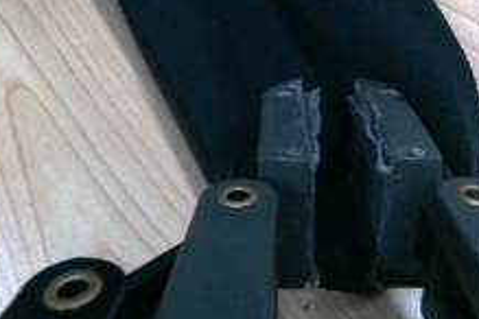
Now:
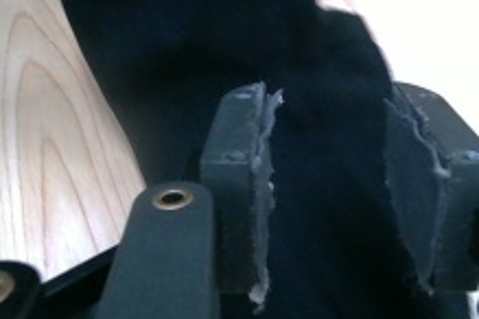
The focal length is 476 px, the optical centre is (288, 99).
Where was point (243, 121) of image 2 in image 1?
on the gripper
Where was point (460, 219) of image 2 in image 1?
on the gripper
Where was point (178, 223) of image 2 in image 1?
on the gripper
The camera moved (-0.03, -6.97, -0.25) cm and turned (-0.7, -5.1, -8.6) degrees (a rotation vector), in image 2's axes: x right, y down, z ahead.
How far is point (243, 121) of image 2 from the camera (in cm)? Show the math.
In image 1: it moves with the camera, so can't triangulate
Depth by eye ≈ 8.0 cm
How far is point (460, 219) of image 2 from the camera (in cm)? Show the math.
In image 1: it moves with the camera, so can't triangulate
Depth by eye ≈ 7.1 cm
